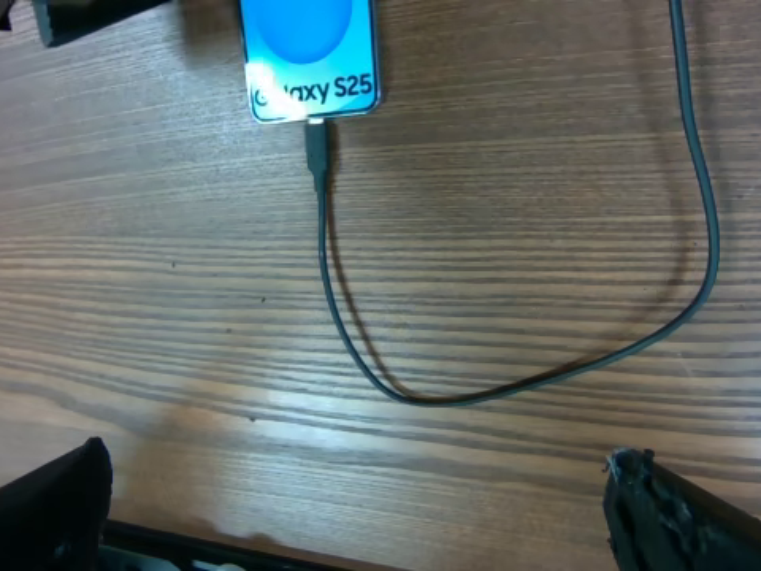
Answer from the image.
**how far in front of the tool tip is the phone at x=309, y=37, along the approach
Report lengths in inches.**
7.8 inches from the fingertips.

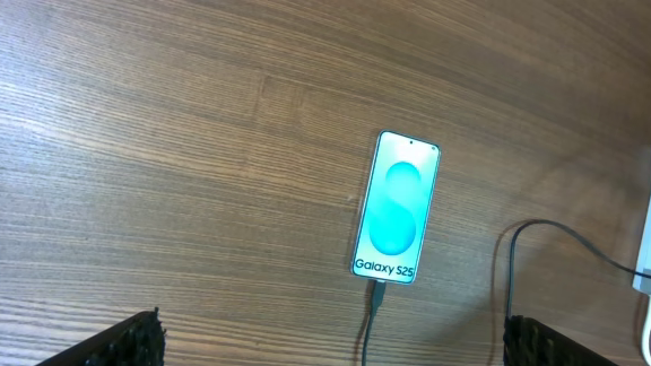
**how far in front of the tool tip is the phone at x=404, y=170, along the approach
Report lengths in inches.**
10.9 inches from the fingertips.

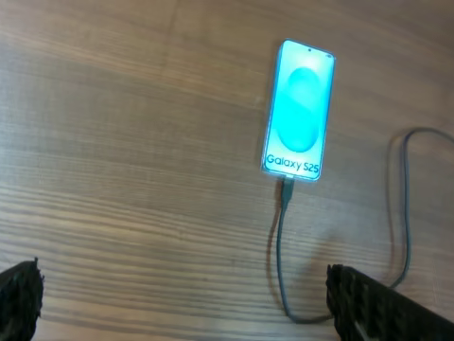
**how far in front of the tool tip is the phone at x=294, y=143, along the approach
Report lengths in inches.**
9.4 inches from the fingertips.

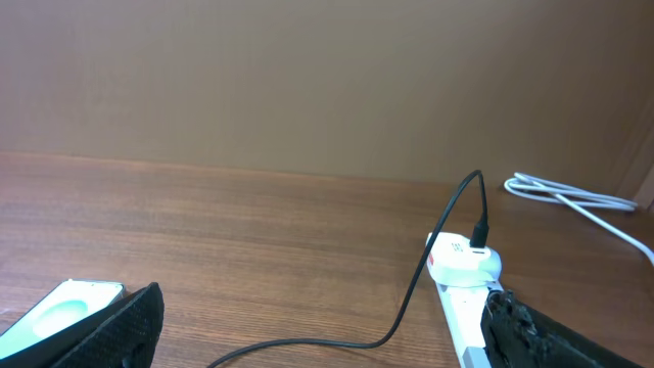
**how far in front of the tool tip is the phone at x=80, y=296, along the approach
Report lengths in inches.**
6.8 inches from the fingertips.

